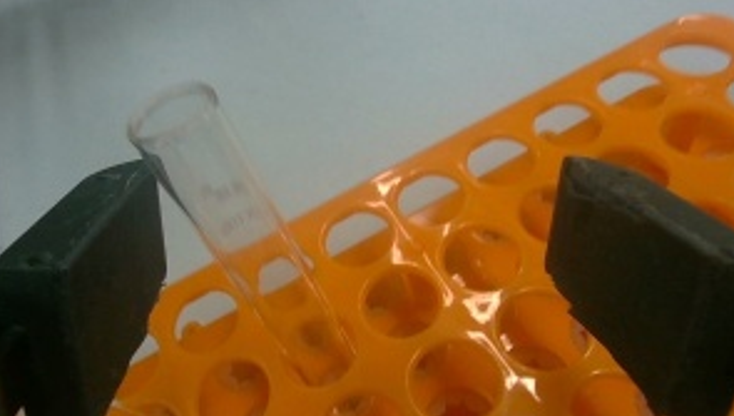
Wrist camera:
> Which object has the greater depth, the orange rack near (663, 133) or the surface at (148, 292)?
The orange rack near (663, 133).
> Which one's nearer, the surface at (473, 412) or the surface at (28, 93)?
The surface at (473, 412).
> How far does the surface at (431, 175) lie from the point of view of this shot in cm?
15.4 cm.
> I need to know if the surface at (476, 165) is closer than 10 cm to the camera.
No.
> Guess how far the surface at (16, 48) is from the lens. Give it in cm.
34.0 cm.
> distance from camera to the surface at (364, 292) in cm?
13.3 cm.
